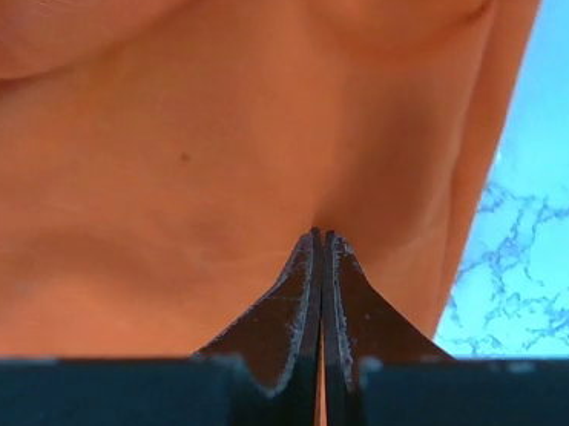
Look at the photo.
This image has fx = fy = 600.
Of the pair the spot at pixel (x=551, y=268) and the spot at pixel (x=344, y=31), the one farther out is the spot at pixel (x=551, y=268).
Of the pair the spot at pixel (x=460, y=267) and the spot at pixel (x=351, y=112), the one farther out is the spot at pixel (x=460, y=267).
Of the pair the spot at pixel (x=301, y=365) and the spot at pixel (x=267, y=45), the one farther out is the spot at pixel (x=267, y=45).
